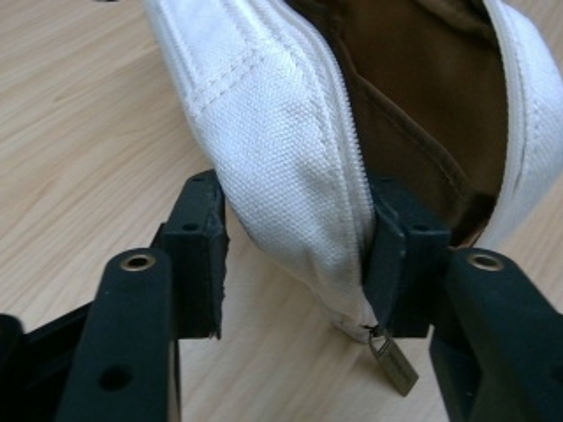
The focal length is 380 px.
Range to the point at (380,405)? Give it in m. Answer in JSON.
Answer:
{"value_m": 0.139}
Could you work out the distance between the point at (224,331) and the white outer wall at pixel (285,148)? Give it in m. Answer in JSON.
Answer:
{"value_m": 0.096}
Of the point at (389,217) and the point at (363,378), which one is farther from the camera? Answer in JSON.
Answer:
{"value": "point at (363,378)"}
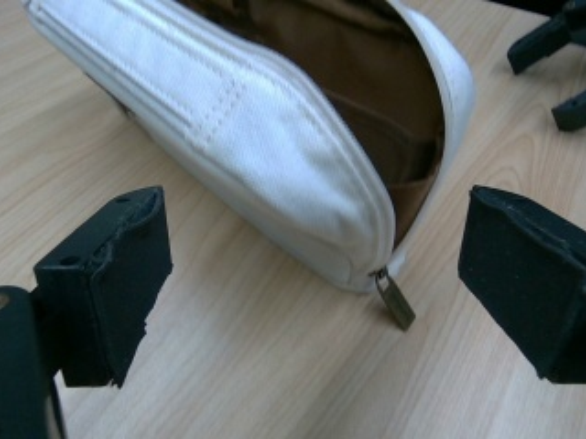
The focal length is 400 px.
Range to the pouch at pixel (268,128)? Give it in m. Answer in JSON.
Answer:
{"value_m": 0.110}
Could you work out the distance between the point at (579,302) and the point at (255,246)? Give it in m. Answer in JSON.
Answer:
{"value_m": 0.152}
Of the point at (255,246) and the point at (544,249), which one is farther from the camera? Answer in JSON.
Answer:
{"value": "point at (255,246)"}
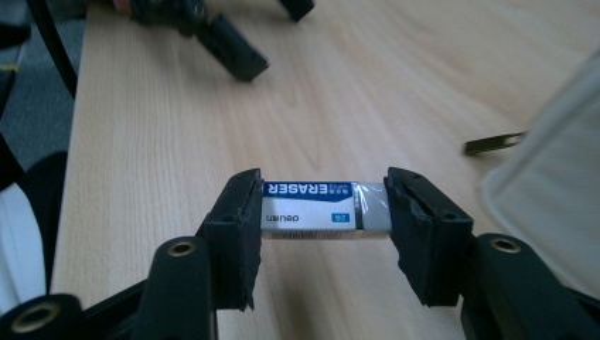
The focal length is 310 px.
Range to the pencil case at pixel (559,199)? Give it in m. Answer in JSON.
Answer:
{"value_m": 0.114}
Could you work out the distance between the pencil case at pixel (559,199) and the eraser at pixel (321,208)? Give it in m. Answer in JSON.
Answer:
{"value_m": 0.094}
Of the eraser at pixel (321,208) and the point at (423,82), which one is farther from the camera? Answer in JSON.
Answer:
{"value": "point at (423,82)"}
